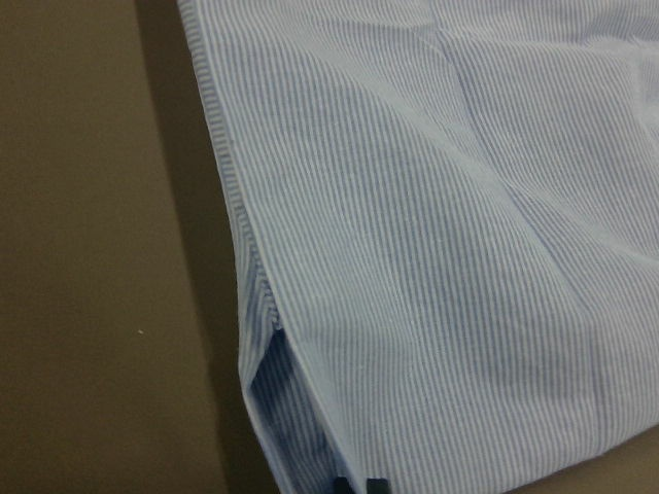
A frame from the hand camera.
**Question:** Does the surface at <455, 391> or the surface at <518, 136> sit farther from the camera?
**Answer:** The surface at <518, 136>

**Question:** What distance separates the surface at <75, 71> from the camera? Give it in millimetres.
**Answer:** ~182mm

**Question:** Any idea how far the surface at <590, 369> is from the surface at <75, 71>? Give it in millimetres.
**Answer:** ~227mm

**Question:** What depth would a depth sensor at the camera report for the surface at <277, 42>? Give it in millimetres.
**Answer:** ~186mm

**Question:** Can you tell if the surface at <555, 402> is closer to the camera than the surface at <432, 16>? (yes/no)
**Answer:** Yes

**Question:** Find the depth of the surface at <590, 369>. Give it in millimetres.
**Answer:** ~182mm

